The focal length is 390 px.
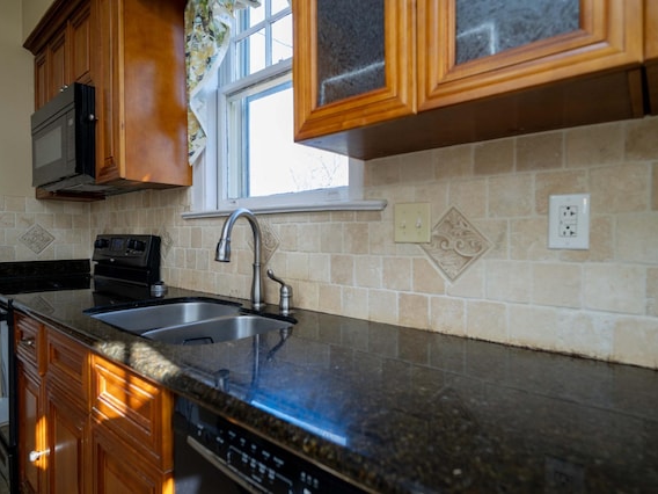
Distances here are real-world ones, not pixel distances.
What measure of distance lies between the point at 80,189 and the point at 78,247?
27.3 inches

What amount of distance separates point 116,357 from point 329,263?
2.22 ft

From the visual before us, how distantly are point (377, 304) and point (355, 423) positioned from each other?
0.67m

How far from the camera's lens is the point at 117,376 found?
0.99 m

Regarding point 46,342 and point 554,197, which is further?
point 46,342

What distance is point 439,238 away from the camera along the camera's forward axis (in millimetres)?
1050

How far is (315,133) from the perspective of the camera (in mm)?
918

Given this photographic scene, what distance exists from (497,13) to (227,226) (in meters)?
0.91

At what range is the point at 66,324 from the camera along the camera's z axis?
1.19 meters

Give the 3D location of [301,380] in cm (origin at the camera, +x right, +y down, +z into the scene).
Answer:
(-5, 24, 71)

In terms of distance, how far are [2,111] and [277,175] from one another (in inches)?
83.2

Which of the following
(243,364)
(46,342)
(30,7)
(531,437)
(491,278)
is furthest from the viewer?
(30,7)

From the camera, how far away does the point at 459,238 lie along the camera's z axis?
1.01m

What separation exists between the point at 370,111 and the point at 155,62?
1.41m

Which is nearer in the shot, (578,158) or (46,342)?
(578,158)

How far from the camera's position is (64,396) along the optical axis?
1.29 meters

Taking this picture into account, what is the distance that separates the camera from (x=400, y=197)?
44.7 inches

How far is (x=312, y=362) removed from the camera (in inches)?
32.4

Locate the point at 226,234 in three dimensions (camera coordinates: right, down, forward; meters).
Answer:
(-0.32, -0.04, 1.22)

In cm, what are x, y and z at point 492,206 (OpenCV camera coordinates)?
(40, -10, 96)

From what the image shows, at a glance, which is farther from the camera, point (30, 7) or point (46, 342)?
point (30, 7)

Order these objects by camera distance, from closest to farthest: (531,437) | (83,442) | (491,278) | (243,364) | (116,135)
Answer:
1. (531,437)
2. (243,364)
3. (491,278)
4. (83,442)
5. (116,135)

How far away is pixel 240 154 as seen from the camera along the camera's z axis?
191cm
